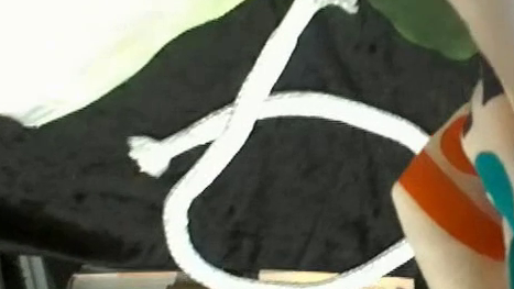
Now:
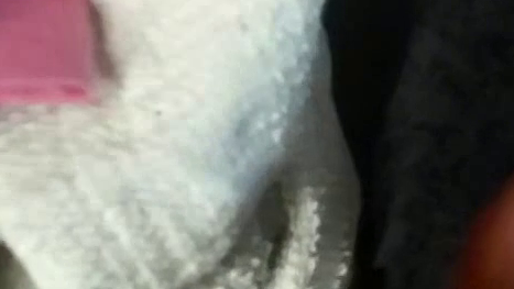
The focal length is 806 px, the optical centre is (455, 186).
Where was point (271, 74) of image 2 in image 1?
out of view
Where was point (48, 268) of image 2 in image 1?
out of view
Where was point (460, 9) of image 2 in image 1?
out of view
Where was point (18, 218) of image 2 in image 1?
out of view
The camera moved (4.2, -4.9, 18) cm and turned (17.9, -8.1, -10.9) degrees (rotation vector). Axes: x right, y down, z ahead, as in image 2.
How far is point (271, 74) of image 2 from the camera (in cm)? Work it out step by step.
In image 1: out of view, so can't triangulate
Estimated depth ~ 13.5 cm
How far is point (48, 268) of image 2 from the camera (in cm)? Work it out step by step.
In image 1: out of view, so can't triangulate
Estimated depth ~ 12.7 cm
